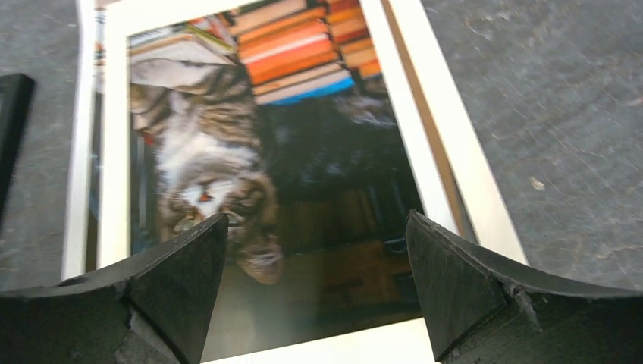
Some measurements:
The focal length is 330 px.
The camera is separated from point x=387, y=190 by 239 millimeters.
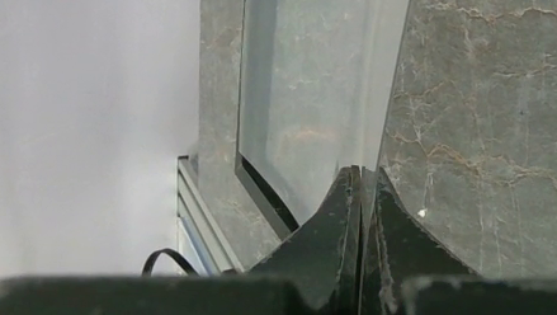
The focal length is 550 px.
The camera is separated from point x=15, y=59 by 574 millimeters.
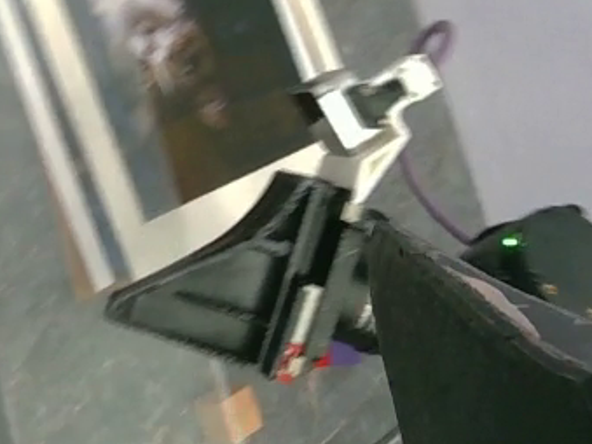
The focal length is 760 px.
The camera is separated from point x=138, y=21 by 539 millimeters.
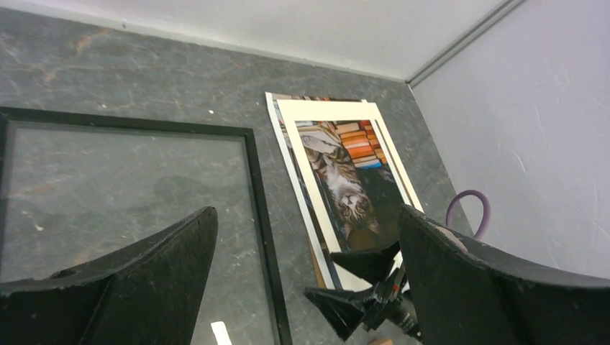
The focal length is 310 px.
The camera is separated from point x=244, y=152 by 540 millimeters.
